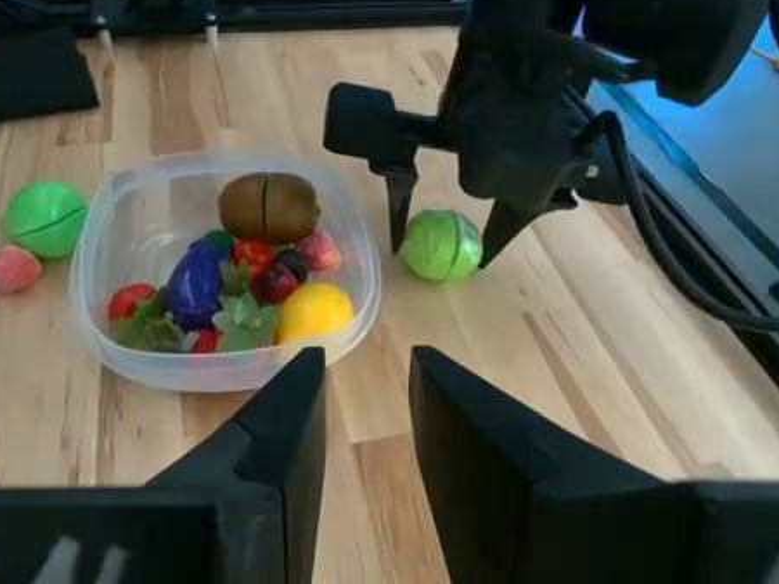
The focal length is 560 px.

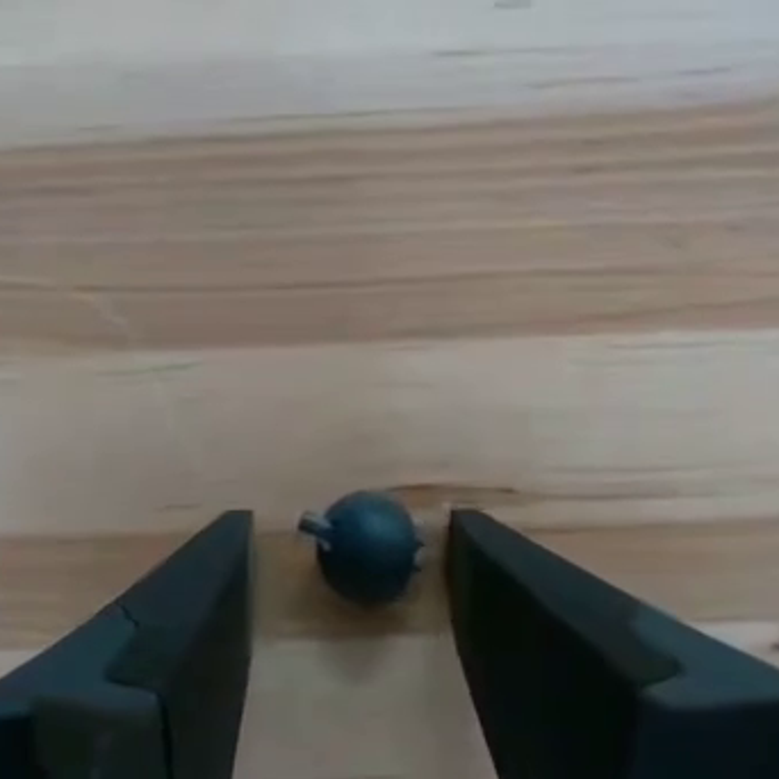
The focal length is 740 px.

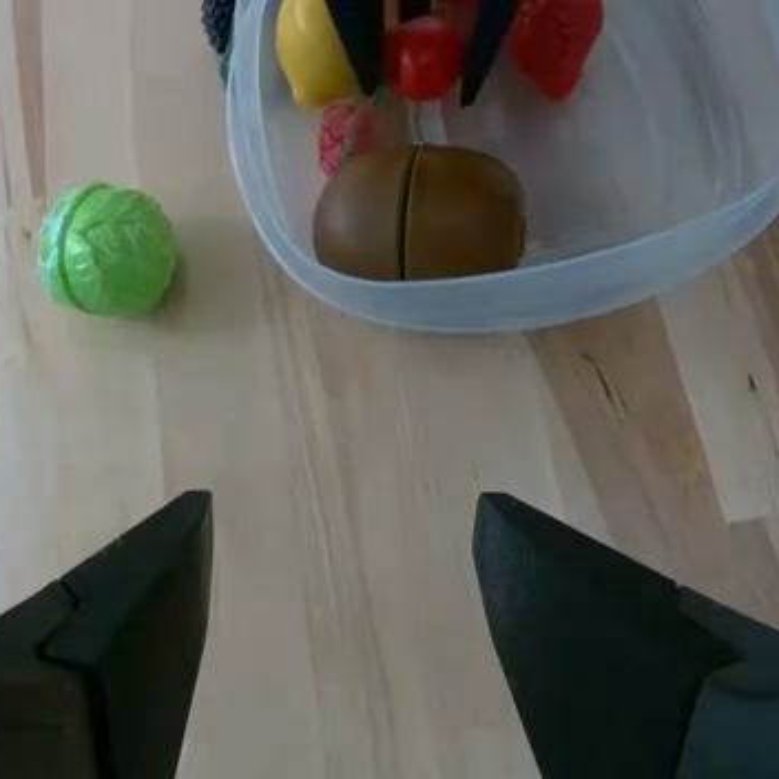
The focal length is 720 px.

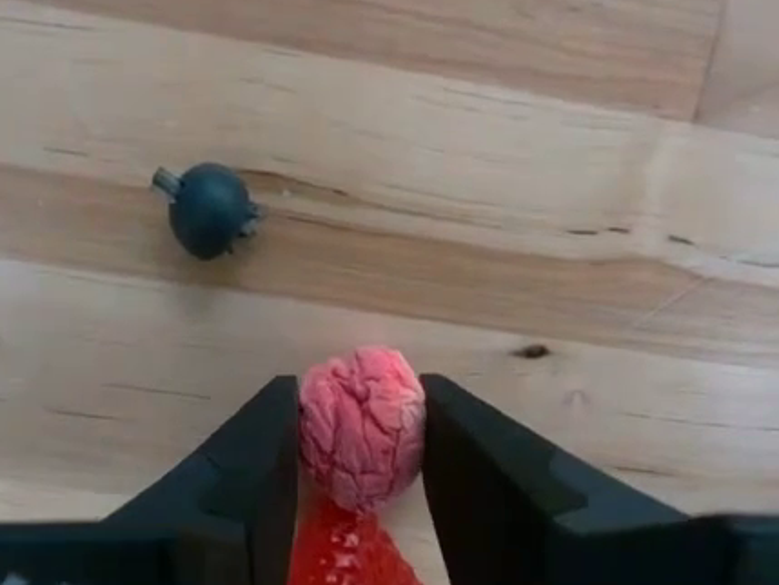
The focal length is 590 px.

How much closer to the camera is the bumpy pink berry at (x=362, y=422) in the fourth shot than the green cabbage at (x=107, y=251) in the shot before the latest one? 6.1 in
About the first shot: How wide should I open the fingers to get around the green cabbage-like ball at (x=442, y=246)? 2.0 in
